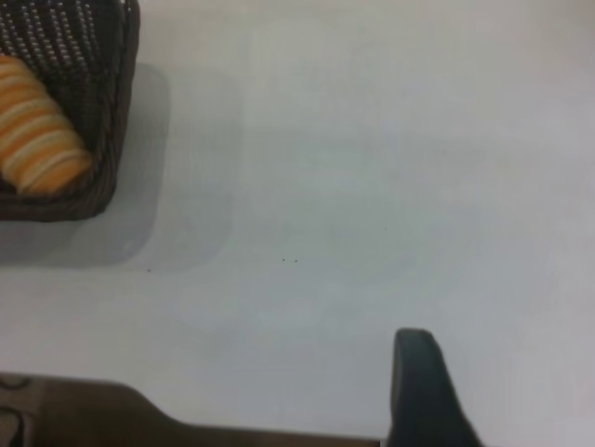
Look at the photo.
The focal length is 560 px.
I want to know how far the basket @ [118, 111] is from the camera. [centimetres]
about 38.8 cm
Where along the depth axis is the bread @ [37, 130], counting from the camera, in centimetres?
about 42.1 cm
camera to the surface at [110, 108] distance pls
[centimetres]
about 38.4 cm
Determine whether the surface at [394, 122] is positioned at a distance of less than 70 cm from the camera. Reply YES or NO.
YES
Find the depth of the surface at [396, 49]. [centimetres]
about 54.1 cm
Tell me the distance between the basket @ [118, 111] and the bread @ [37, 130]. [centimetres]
about 7.7 cm
